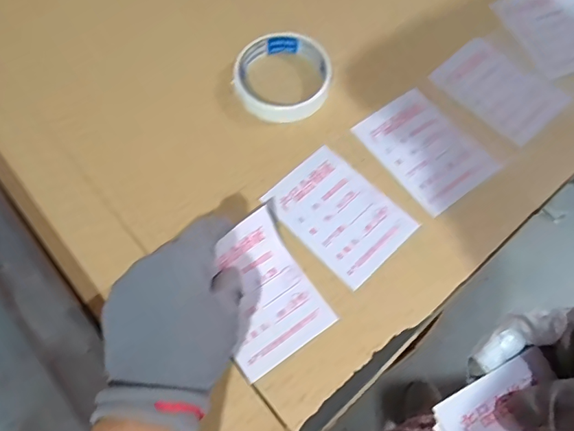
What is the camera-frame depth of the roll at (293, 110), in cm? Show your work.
Edge pixels: (232, 77), (332, 77)
Physical size across the view: about 9.1 cm
Apparent size = 332 - 232 = 100 px
Focal length: about 450 px
Depth = focal length * physical size / apparent size = 450 * 9.1 / 100 = 41.0 cm
